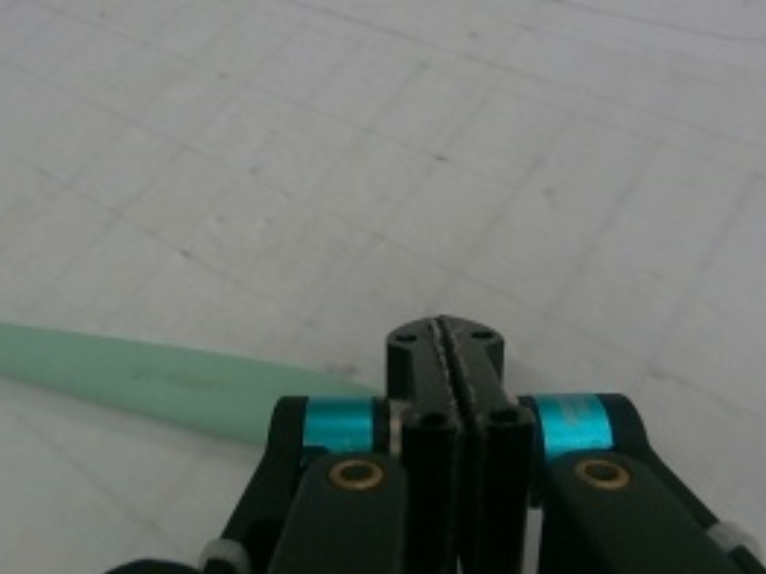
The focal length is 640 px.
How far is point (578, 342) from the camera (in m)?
0.114
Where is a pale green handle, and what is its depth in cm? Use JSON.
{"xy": [211, 391], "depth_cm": 12.2}
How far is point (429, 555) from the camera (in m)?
0.076
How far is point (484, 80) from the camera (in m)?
0.148
